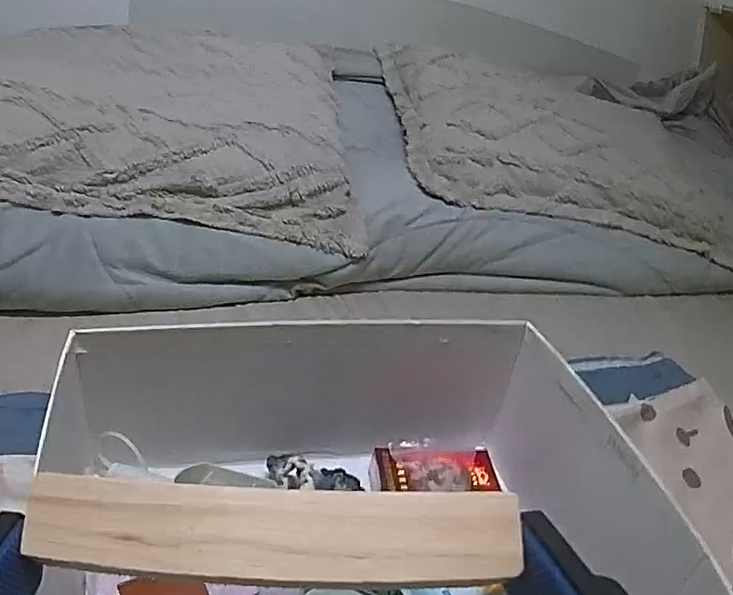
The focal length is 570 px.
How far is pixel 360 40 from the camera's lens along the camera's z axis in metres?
1.017

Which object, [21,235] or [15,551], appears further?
[21,235]

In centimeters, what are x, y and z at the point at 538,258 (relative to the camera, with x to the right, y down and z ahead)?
(25.1, -5.9, 80.9)

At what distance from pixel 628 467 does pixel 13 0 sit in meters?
1.085

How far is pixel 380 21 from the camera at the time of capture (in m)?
1.014

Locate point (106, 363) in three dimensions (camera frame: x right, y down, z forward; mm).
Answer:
(-153, 38, 312)

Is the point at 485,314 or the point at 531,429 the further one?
the point at 485,314

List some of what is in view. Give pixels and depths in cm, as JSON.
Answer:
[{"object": "wood block", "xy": [272, 526], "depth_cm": 9.5}, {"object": "red packet", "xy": [444, 470], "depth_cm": 35.3}, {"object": "white box", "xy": [579, 410], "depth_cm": 34.1}]

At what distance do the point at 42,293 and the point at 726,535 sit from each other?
71.5 centimetres

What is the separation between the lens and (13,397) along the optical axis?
1.244ft

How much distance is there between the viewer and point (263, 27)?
94.7cm

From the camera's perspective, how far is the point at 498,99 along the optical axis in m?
0.880

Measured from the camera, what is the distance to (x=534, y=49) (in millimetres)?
1146

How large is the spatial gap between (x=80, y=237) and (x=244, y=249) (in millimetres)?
187

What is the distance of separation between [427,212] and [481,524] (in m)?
0.682

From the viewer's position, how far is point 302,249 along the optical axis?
670 millimetres

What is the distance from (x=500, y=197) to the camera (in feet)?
2.665

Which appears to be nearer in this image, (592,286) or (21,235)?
(21,235)
